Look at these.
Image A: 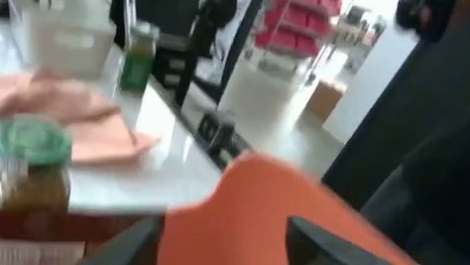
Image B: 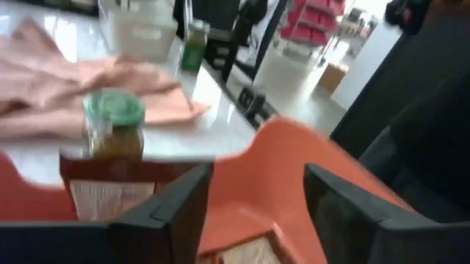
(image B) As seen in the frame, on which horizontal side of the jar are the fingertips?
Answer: right
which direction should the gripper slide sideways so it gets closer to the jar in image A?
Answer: left
